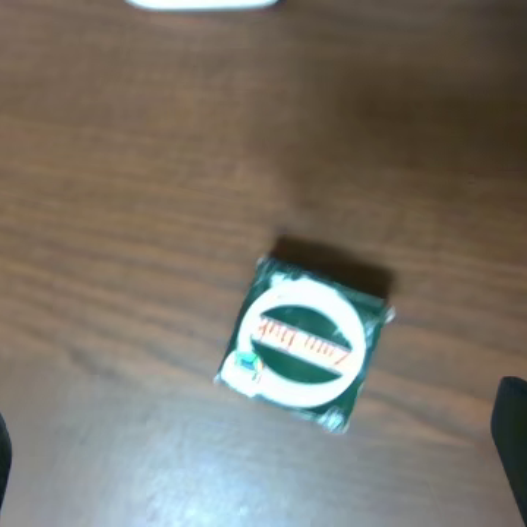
From the tips of the fingers, how far forward along the approach axis is the green packet?
a: 7.2 centimeters
b: 11.1 centimeters
c: 17.0 centimeters
=> b
The gripper must shift which way to line up with the green packet, left or right?
a: right
b: left
=> a
